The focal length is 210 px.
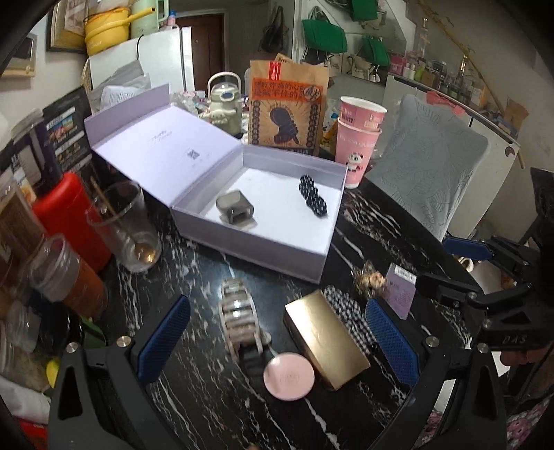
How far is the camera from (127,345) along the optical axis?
5.9 centimetres

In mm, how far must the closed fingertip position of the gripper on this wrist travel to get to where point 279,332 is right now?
121

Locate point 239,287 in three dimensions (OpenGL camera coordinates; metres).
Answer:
(-0.042, -0.061, -0.234)

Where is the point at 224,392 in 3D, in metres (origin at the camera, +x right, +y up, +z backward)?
(-0.054, -0.165, -0.173)

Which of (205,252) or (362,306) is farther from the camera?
(205,252)

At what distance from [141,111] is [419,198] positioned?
0.958 meters

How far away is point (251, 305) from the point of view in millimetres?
191

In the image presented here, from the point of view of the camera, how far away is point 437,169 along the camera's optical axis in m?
0.647

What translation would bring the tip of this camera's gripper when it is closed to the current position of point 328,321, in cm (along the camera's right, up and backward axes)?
(5.3, -5.3, -6.5)

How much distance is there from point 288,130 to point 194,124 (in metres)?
0.198

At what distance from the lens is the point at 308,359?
0.614ft

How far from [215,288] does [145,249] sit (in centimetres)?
11.1

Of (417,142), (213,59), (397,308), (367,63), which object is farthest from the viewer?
(213,59)

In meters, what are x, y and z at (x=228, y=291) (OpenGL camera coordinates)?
(-0.054, -0.065, -0.229)

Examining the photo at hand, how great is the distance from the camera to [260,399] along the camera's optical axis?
0.170 meters

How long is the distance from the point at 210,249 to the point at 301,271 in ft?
0.445

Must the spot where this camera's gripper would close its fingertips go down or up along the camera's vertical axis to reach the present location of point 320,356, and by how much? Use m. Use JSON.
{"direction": "down", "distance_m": 0.079}

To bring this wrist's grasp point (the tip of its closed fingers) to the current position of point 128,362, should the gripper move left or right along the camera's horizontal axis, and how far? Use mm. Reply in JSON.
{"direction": "left", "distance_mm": 53}

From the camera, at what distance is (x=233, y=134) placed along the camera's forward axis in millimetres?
557

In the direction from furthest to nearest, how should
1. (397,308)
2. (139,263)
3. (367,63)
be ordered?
(367,63)
(139,263)
(397,308)

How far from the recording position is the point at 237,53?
2348 millimetres

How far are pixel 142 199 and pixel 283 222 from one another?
0.210 m

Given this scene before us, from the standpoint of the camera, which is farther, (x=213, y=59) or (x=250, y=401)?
(x=213, y=59)

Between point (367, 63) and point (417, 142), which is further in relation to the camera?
point (367, 63)

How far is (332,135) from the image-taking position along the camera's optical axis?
194.4 cm

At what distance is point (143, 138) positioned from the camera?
0.305 m

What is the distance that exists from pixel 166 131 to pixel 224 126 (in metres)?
0.221
